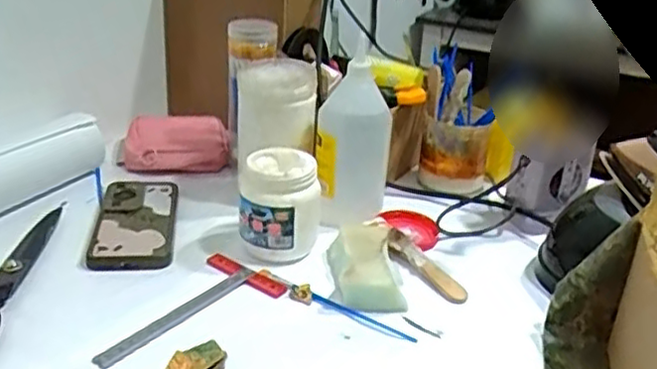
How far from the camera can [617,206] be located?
0.599 m

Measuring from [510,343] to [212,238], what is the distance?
1.036ft

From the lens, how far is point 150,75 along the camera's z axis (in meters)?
0.954

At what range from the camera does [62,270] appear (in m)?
0.635

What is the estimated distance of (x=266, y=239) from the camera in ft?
2.129

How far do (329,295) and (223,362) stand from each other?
0.130 meters

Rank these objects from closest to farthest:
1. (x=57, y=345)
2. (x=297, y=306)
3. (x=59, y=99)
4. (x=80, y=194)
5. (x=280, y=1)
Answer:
1. (x=57, y=345)
2. (x=297, y=306)
3. (x=59, y=99)
4. (x=80, y=194)
5. (x=280, y=1)

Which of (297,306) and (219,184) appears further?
(219,184)

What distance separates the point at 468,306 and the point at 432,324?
0.045 meters

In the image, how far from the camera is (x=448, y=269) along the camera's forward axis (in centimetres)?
67.4

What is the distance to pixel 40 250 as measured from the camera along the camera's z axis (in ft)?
2.138

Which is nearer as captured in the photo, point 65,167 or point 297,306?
point 297,306

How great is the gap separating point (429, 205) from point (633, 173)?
245 mm

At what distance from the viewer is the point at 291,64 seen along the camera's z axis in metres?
0.749

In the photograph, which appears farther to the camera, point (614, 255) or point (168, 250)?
point (168, 250)

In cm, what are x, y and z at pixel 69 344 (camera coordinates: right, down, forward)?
(-20.4, 12.6, 54.3)

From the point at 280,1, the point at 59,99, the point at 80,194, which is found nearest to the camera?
the point at 59,99

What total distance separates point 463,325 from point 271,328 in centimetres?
16.4

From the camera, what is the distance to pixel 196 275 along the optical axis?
0.639 meters

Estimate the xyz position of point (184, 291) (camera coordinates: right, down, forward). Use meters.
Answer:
(-0.129, 0.095, 0.615)

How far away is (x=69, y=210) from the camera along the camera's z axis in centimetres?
72.5

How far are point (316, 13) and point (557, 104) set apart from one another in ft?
1.161

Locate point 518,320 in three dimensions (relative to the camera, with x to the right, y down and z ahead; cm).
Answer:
(16.5, 11.8, 59.7)
